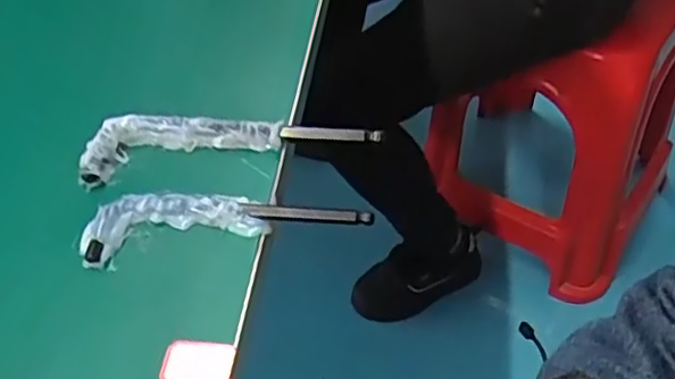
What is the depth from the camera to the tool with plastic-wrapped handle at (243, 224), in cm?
39.9
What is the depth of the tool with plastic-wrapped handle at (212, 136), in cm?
43.2
